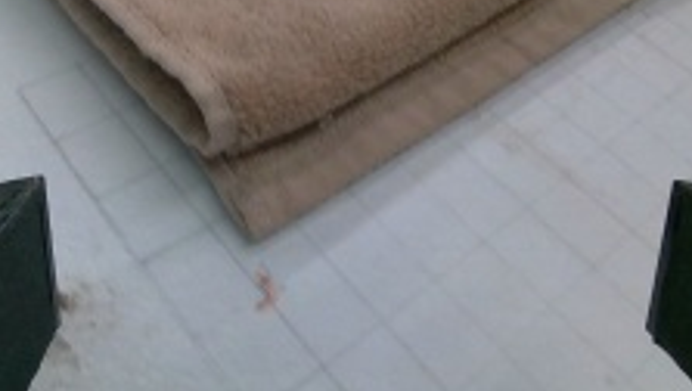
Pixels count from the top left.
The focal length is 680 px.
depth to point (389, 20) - 19 cm.
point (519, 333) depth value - 17 cm.
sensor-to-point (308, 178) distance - 19 cm.
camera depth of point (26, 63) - 19 cm.
